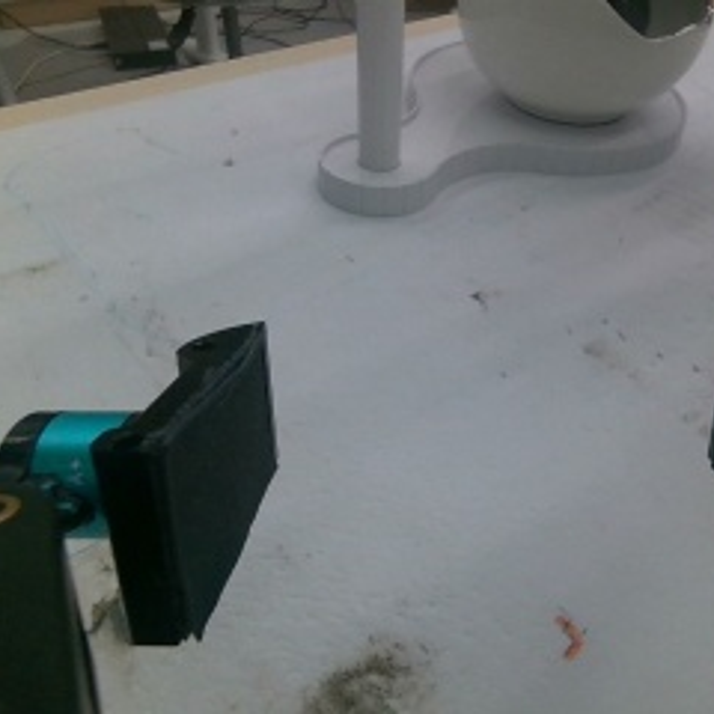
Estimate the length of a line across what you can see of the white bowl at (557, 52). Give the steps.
Physical size ~ 11.1 cm
Opposite edges: (474, 62), (691, 62)
Size in pixels = 691 - 474 = 217 px
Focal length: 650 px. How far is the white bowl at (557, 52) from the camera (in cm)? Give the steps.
Depth = focal length * physical size / size in pixels = 650 * 11.1 / 217 = 33.2 cm
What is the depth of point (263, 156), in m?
0.337
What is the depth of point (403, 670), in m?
0.160
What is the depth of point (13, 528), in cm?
6.2
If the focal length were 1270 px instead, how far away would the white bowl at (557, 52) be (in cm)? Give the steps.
Depth = focal length * physical size / size in pixels = 1270 * 11.1 / 217 = 65.0 cm
